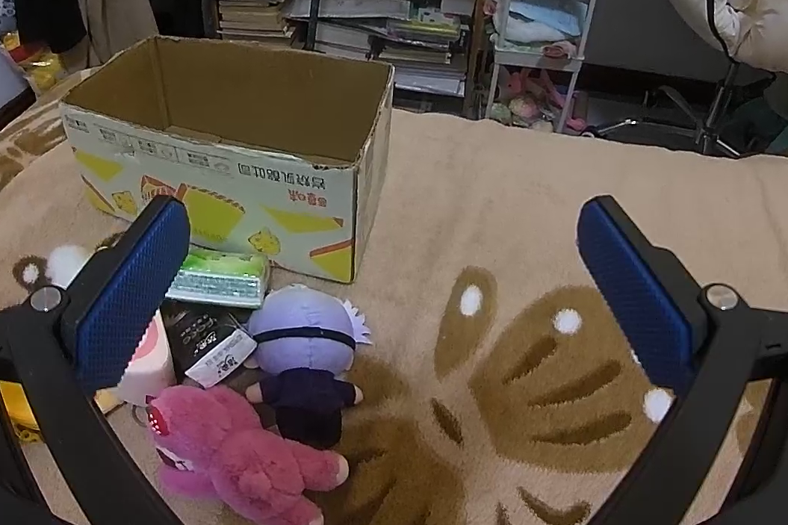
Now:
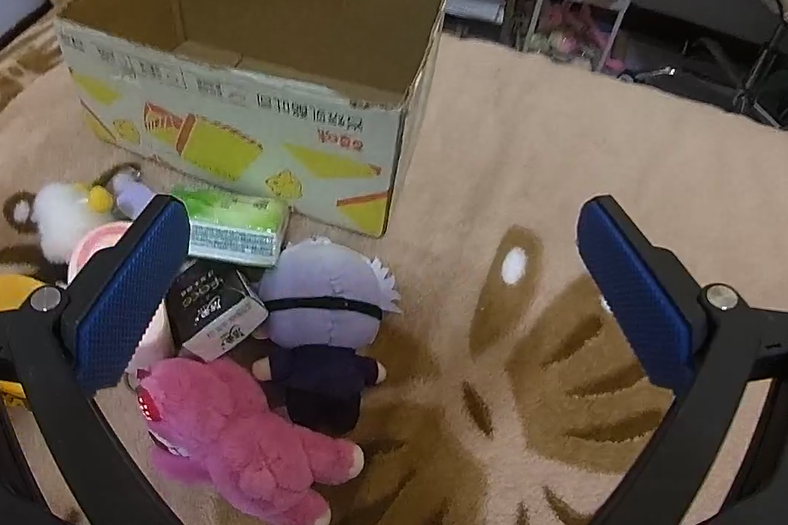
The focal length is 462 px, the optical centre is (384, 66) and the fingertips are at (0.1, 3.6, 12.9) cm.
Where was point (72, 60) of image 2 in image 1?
[75, 140]
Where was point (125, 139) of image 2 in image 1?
[122, 210]
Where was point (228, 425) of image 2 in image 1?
[227, 437]
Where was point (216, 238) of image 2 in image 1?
[209, 285]
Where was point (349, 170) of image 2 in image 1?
[317, 224]
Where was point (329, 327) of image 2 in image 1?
[309, 353]
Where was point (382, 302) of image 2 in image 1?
[354, 334]
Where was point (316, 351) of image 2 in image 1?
[299, 374]
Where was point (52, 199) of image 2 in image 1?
[59, 261]
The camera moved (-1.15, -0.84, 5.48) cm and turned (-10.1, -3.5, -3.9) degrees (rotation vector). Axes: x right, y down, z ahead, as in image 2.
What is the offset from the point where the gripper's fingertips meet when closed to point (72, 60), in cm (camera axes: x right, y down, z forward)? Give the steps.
Match in image 1: (75, 140)
Lens distortion: too large to triangulate
Depth by eye ≈ 26.6 cm
Right of the camera ≈ -21.6 cm
Down from the camera ≈ -0.4 cm
Offset = (right, down, depth) − fingertips = (-21.6, -0.4, 26.6) − (0.1, 3.6, 12.9) = (-21.7, -4.0, 13.7) cm
Between the fingers? no
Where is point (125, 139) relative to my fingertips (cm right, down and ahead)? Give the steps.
Match in image 1: (122, 210)
Lens distortion: too large to triangulate
Depth by eye ≈ 30.1 cm
Right of the camera ≈ -19.2 cm
Down from the camera ≈ 5.4 cm
Offset = (right, down, depth) − fingertips = (-19.2, 5.4, 30.1) − (0.1, 3.6, 12.9) = (-19.3, 1.8, 17.2) cm
Between the fingers? no
